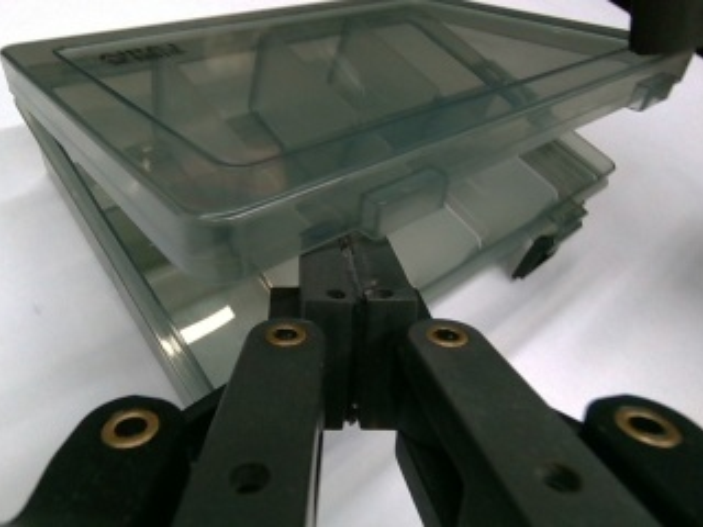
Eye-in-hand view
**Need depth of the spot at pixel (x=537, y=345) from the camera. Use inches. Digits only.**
7.8

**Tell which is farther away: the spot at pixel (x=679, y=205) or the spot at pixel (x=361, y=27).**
spot at pixel (x=679, y=205)

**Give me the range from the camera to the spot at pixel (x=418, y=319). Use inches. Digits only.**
3.3

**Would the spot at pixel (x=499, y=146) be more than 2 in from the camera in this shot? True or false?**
true

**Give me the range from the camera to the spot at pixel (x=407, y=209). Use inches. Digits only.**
3.9

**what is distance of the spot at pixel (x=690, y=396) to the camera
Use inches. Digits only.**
8.2

